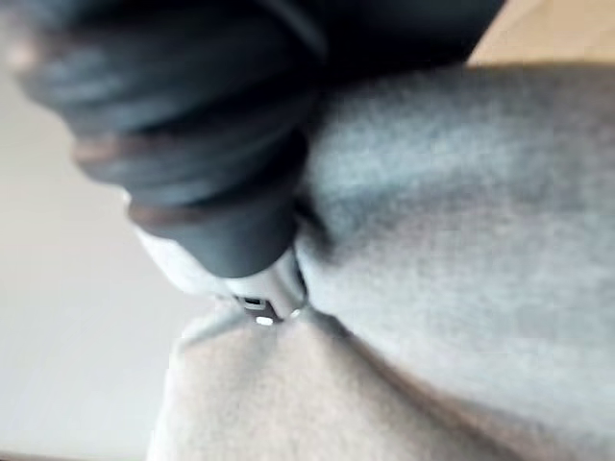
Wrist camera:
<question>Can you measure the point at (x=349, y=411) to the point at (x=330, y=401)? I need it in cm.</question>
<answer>It comes to 0.6 cm.</answer>
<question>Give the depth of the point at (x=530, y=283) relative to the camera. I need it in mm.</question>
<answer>The camera is 64 mm from the point at (x=530, y=283).</answer>
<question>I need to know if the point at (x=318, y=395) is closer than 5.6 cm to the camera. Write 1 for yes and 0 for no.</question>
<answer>0</answer>
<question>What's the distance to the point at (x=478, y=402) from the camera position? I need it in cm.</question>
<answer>Roughly 7.7 cm.</answer>
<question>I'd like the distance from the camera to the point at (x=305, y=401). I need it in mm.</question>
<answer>About 90 mm.</answer>
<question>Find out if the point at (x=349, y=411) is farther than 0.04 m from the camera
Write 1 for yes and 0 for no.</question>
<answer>1</answer>
